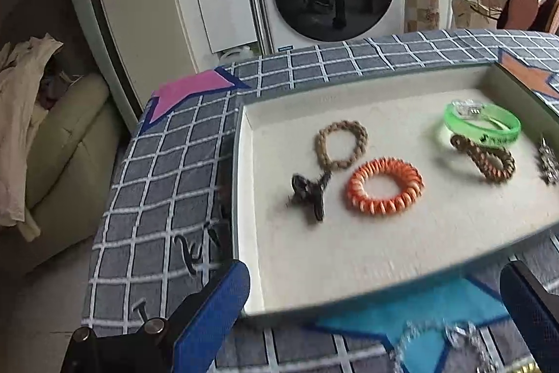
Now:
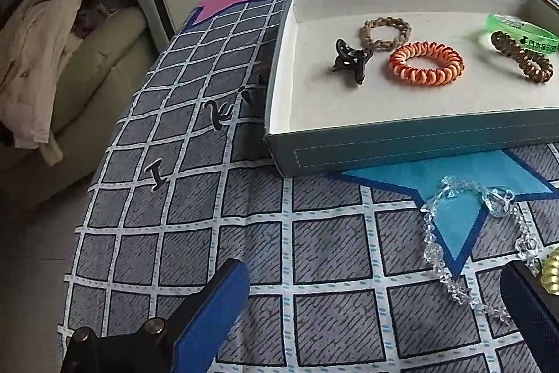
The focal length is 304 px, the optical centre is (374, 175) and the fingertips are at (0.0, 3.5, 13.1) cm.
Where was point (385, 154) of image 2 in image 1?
[353, 305]
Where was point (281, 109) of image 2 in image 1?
[248, 256]
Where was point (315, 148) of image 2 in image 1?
[288, 317]
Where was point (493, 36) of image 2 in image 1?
[453, 138]
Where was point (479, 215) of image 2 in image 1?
[443, 350]
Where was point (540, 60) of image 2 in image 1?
[502, 156]
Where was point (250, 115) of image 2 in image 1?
[220, 259]
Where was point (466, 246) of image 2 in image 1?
out of view
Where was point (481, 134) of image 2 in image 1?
[443, 274]
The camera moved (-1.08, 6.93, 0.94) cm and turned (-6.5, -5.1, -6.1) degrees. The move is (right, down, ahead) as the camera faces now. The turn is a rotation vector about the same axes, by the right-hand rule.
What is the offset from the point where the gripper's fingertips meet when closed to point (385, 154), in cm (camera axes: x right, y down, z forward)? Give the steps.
In image 1: (353, 305)
Lens distortion: too large to triangulate
Depth ≈ 16.3 cm
Right of the camera = (x - centre x) × depth / focal length = (385 - 374) × 16.3 / 304 = 0.6 cm
Down from the camera = (y - centre y) × depth / focal length = (154 - 175) × 16.3 / 304 = -1.1 cm
From the fingertips = (right, down, depth) - fingertips = (0.6, -1.1, 16.3) - (0.0, 3.5, 13.1) = (0.6, -4.6, 3.2) cm
Between the fingers? no
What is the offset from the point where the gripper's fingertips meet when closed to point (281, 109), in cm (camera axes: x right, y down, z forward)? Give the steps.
In image 1: (248, 256)
Lens distortion: too large to triangulate
Depth ≈ 18.0 cm
Right of the camera ≈ -5.8 cm
Down from the camera ≈ -4.1 cm
From the fingertips = (right, down, depth) - fingertips = (-5.8, -4.1, 18.0) - (0.0, 3.5, 13.1) = (-5.8, -7.6, 4.9) cm
Between the fingers? no
